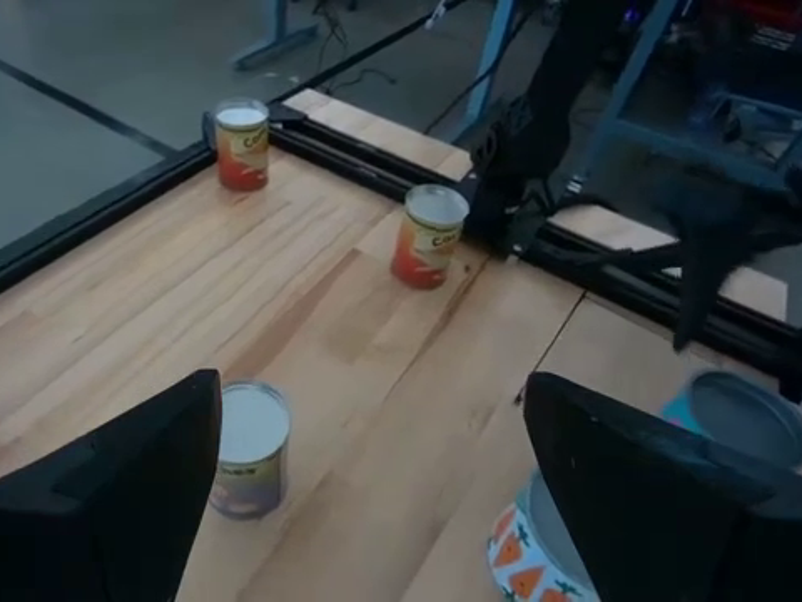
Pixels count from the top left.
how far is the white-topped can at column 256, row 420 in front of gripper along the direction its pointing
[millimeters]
238mm
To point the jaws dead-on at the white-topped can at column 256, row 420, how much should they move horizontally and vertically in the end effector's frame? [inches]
2.6in to the left, 6.0in down
